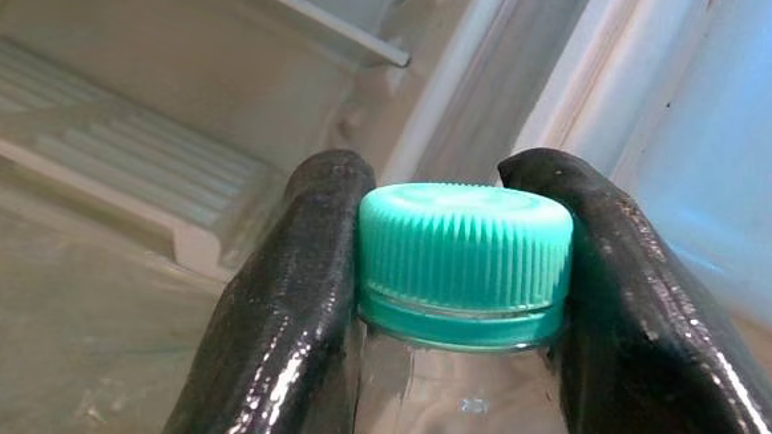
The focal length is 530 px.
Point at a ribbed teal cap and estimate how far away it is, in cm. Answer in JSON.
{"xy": [465, 248], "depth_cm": 6.5}
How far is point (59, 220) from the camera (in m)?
0.336
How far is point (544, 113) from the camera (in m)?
0.176
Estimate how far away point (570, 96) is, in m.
0.162
